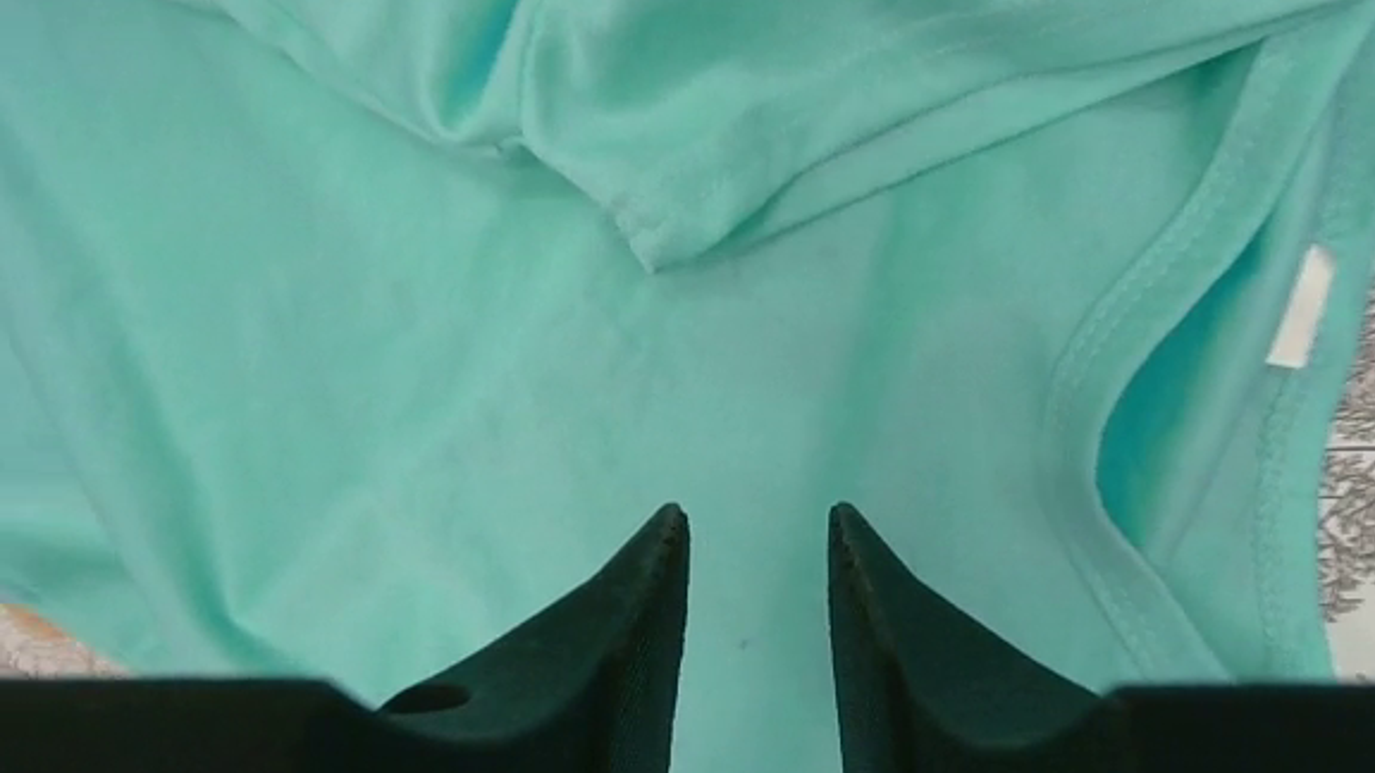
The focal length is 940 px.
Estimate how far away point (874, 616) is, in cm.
9.7
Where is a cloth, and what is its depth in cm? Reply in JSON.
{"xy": [745, 172], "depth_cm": 21.2}
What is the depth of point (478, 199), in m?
0.236
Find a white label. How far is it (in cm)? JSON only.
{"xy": [1306, 304], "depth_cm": 18.9}
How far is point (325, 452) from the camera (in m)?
0.272
